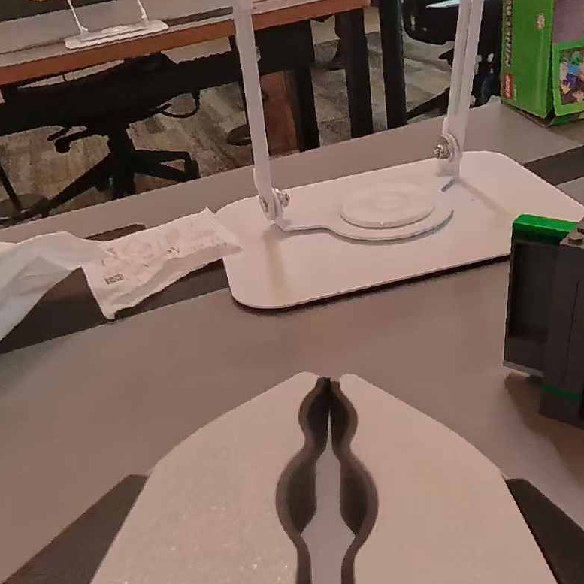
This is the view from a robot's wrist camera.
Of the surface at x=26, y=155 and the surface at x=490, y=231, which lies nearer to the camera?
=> The surface at x=490, y=231.
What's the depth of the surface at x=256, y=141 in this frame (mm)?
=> Around 400 mm.
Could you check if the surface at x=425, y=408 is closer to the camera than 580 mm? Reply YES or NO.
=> YES.
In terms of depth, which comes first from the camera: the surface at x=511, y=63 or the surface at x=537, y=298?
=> The surface at x=537, y=298.
